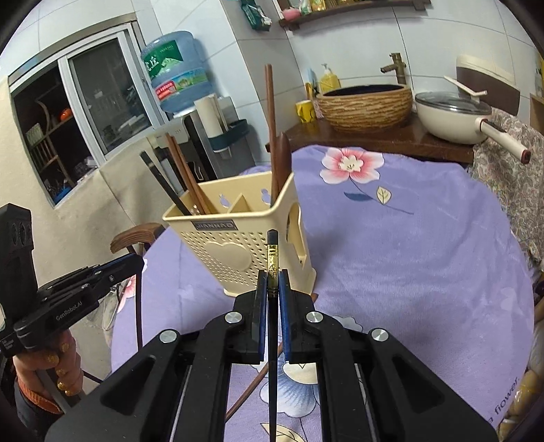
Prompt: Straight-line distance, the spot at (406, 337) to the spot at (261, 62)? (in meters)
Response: 1.033 meters

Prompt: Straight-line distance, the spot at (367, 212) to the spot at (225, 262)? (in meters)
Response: 0.252 meters

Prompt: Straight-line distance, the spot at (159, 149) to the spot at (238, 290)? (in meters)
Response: 0.981 meters

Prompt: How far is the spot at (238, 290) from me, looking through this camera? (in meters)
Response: 0.289 meters

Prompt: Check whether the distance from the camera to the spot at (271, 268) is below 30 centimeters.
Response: yes

